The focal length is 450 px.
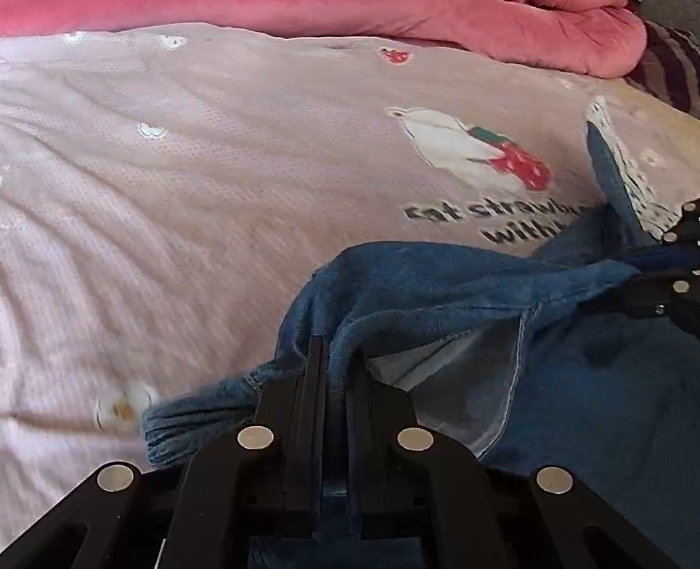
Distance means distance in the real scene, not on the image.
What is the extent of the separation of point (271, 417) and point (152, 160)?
30.7cm

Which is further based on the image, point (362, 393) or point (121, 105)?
point (121, 105)

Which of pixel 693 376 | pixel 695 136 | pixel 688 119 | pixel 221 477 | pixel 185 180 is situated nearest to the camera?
pixel 221 477

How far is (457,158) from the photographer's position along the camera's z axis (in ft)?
1.295

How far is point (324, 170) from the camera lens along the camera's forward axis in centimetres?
35.0

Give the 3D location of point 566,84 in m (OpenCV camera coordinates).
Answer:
(0.355, -0.314, 0.610)

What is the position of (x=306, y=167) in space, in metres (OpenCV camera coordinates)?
(-0.034, -0.094, 0.350)

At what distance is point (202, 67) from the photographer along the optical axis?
441 millimetres

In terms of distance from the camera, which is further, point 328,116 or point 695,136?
point 695,136

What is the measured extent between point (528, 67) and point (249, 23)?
448 millimetres

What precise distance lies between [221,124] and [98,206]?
14.5 cm

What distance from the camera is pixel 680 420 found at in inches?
8.29

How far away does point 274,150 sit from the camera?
35.8 centimetres

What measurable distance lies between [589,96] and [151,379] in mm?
723

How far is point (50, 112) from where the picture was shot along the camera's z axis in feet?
1.152

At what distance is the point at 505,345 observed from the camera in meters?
0.177

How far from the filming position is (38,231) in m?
0.253

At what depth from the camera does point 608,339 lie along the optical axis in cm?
24.3

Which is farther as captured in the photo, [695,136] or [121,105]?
[695,136]

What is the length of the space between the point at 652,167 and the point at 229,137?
51.5 centimetres

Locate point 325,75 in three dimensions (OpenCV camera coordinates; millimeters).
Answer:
(-26, -236, 467)

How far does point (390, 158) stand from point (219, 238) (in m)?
0.171

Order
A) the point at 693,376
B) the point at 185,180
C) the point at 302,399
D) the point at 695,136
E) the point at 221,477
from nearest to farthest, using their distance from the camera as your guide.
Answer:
the point at 221,477
the point at 302,399
the point at 693,376
the point at 185,180
the point at 695,136
